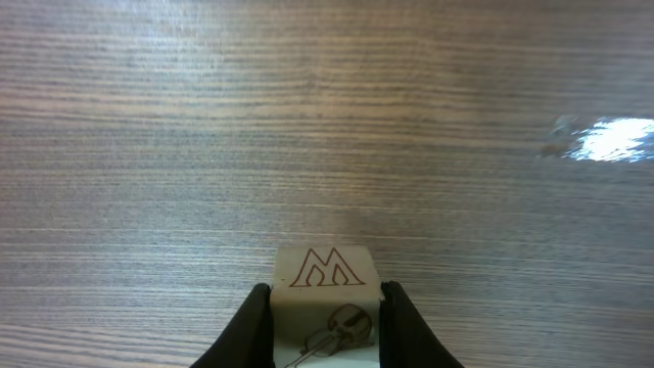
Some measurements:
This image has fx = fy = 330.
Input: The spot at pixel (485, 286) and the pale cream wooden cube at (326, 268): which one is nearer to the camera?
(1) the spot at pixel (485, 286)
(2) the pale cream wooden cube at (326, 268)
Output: (2)
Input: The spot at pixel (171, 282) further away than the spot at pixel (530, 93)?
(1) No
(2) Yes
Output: (2)
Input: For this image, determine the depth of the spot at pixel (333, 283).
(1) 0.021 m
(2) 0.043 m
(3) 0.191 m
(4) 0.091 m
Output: (4)
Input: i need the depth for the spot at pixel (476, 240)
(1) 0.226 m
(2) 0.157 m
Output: (2)
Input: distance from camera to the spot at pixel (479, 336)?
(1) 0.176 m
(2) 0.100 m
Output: (1)
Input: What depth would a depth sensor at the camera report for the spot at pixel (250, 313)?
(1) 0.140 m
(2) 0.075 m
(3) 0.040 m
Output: (2)
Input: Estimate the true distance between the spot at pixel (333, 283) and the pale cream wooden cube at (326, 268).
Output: 0.009 m
